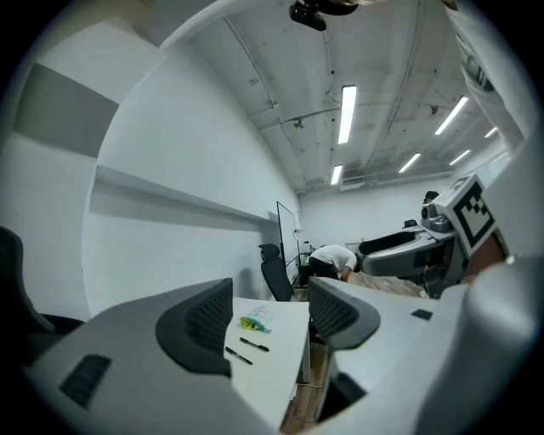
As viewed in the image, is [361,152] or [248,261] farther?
[361,152]

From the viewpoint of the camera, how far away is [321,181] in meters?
4.644

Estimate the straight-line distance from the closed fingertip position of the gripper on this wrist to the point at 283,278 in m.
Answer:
1.276

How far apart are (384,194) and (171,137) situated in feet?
20.370

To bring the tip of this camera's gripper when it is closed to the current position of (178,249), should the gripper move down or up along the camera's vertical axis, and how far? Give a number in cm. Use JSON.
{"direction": "down", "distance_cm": 14.7}

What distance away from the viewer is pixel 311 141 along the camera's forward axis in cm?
265.6

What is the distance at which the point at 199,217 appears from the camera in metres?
0.850

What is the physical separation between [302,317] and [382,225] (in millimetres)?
5343

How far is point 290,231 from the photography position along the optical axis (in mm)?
2175

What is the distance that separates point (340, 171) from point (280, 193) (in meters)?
2.070

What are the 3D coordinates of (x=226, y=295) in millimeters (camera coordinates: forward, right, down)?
(79, -31, 56)

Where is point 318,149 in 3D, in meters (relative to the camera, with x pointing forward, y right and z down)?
(2.967, 1.206, -1.696)

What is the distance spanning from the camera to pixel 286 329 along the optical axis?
0.474 metres

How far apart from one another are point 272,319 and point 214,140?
1273 millimetres

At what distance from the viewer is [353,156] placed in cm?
333.8

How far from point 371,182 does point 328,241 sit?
2.846 m

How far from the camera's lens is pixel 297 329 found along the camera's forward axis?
1.518ft

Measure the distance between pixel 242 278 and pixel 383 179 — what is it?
5.624m

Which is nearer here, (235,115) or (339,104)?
(235,115)

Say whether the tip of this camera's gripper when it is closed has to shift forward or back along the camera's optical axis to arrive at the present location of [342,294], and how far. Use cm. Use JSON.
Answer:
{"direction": "back", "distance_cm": 4.8}

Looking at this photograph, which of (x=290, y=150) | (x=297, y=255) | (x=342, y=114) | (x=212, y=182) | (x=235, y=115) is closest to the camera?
(x=212, y=182)

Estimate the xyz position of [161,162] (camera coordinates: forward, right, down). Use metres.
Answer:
(0.475, -0.525, -0.255)

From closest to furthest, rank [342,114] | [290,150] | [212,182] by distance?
[212,182] → [342,114] → [290,150]

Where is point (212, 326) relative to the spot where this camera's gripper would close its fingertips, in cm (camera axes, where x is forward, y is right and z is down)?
(-5.1, -4.4, 1.4)

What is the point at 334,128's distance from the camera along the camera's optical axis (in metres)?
2.316

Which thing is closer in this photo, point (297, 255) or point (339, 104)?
point (339, 104)

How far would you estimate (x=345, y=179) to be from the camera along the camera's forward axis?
4244mm
